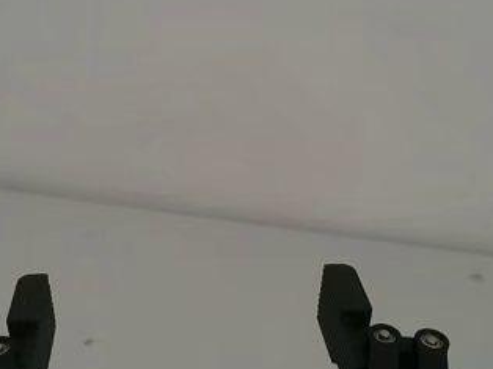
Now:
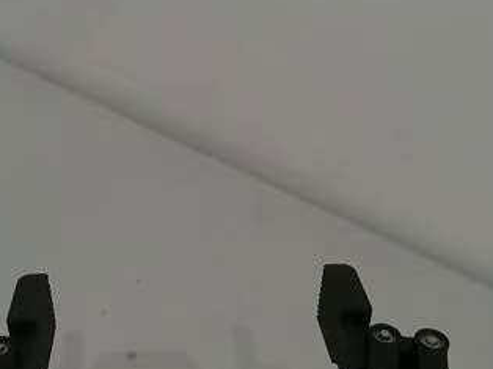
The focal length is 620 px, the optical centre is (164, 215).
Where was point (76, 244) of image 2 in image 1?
[10, 281]
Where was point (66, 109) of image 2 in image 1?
out of view
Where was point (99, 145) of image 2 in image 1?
out of view
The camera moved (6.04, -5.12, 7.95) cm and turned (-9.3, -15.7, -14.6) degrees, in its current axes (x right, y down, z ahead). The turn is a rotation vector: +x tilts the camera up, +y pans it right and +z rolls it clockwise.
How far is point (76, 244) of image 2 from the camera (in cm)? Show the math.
In image 1: (10, 281)
Lens distortion: small
With the camera's turn undone = (10, 281) rotated by (9.3, 15.7, 14.6) degrees = (183, 162)
Shift in x = 183 - 76 = 107 px
Pixels from centre = 183 - 164 = 19 px
Depth = (focal length * move right - pixels from centre * move ahead) / shift = (620 * 6.04 - 19 * 7.95) / 107 = (3744.8 - 151.05) / 107 = 3593.75 / 107 = 33.6 cm
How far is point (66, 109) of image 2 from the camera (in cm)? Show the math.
In image 1: out of view, so can't triangulate
Depth by eye ~ 42.6 cm
